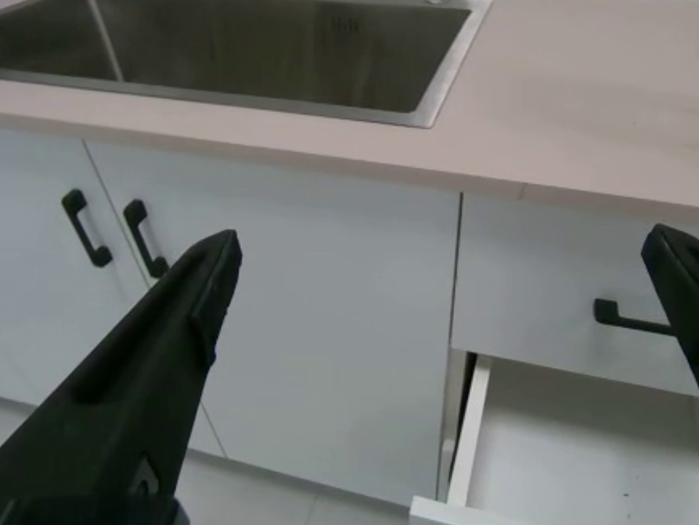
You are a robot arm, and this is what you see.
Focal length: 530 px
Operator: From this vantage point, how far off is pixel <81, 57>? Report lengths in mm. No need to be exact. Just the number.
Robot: 972
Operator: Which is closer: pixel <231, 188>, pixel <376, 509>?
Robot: pixel <231, 188>
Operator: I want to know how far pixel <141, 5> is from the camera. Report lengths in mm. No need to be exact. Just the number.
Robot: 955
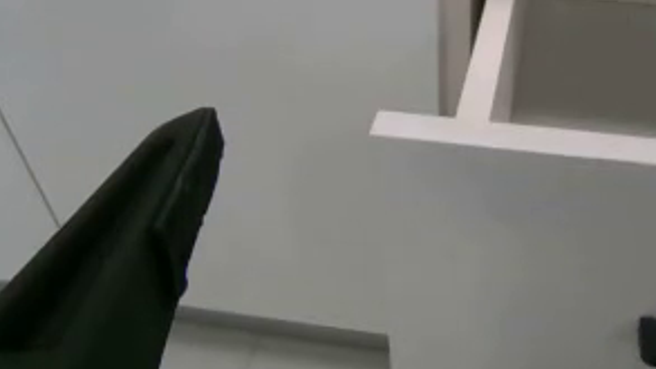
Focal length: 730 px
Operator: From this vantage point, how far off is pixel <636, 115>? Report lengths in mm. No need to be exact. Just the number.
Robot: 571
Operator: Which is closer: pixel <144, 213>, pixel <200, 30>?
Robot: pixel <144, 213>
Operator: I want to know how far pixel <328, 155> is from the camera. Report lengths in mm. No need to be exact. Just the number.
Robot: 604
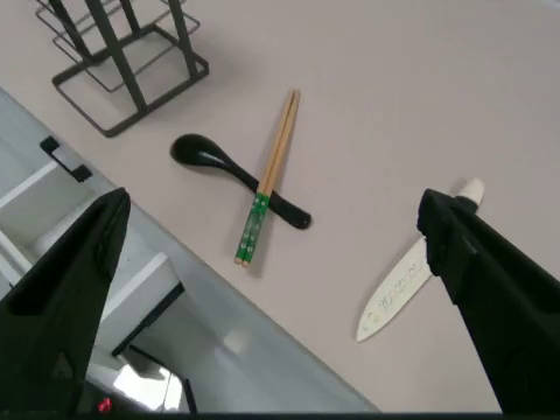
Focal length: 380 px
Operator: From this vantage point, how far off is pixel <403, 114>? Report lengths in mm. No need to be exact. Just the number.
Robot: 441
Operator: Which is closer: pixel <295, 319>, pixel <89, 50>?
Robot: pixel <295, 319>
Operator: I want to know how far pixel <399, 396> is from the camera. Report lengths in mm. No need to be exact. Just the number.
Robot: 306
